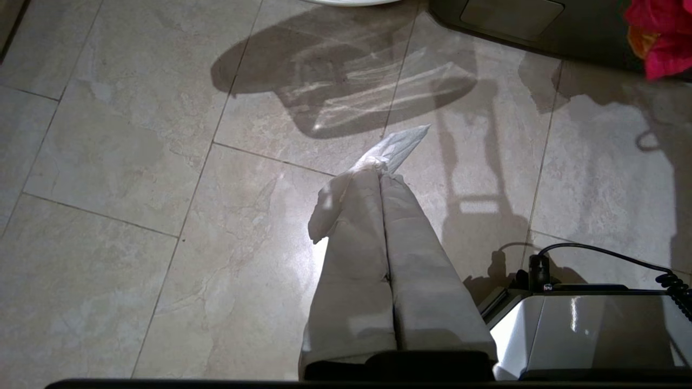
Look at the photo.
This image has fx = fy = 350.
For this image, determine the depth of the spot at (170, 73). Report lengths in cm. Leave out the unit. 75.4
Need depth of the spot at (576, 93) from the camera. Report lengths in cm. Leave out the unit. 76.0
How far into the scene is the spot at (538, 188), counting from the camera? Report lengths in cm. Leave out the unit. 72.8
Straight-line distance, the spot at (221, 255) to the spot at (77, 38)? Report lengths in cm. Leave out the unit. 57.9
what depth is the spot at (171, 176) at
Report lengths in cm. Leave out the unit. 72.2
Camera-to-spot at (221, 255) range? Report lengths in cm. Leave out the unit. 70.1
